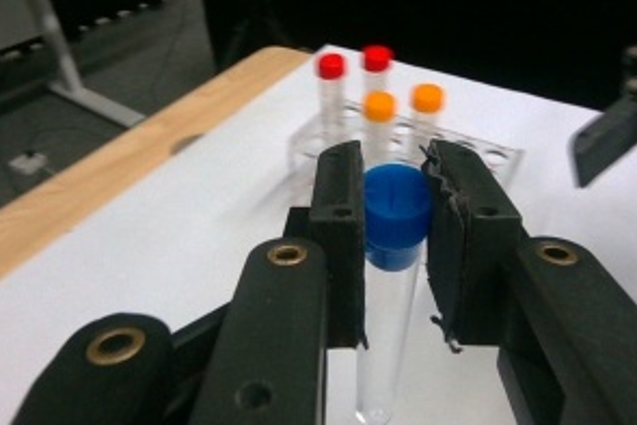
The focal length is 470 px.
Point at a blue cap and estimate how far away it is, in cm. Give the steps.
Pixel: (398, 201)
Opposite edges: (398, 165), (398, 268)
Size in pixels = 268 - 165 = 103 px
Actual size ≈ 2.2 cm
Distance = focal length × actual size / size in pixels = 470 × 2.2 / 103 = 10.0 cm
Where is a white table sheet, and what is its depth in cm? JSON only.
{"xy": [147, 259], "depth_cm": 34.8}
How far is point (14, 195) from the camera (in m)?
1.311
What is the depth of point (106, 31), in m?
2.202
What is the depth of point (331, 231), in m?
0.075
